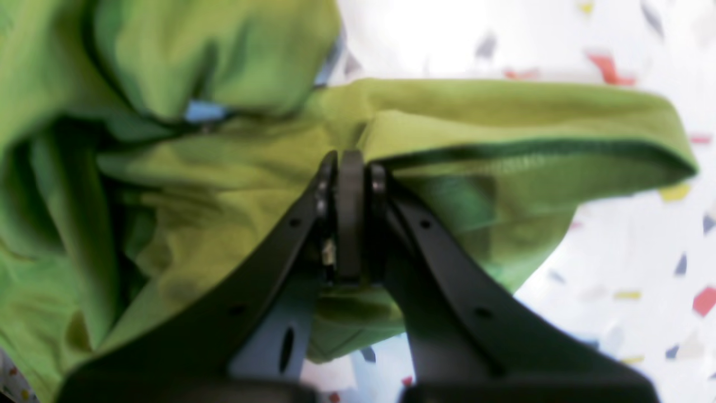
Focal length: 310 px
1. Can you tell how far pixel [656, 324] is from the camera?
119 mm
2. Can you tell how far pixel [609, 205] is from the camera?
114 mm
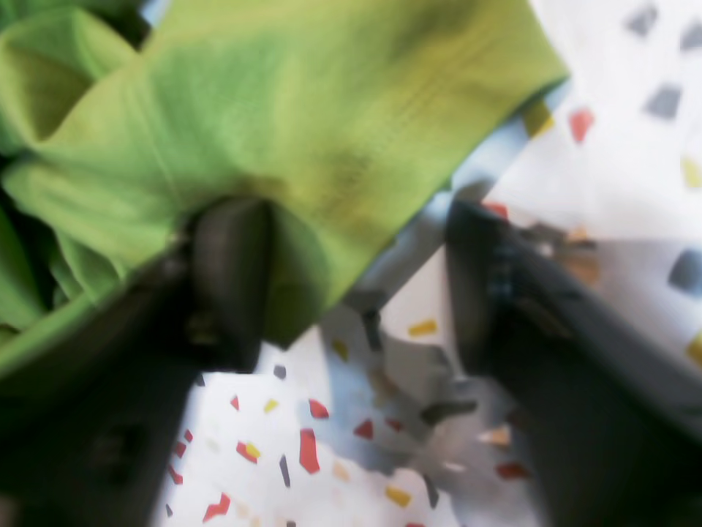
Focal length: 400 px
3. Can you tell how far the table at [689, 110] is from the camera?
85 mm
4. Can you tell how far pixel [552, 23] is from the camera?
92 mm
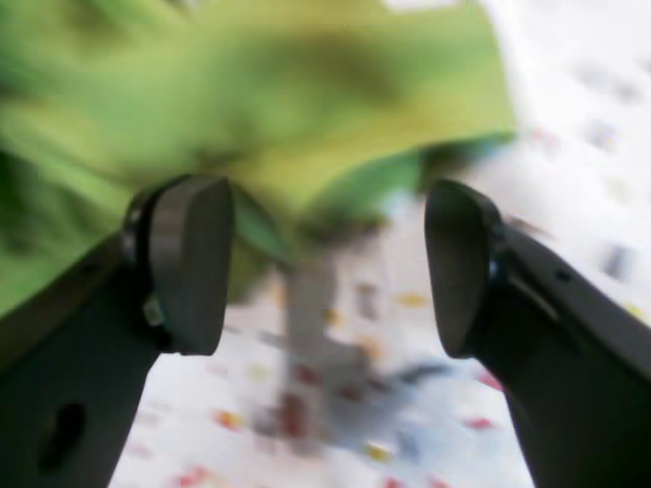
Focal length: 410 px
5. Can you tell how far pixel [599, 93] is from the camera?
127 mm
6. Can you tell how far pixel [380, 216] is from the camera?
152 mm
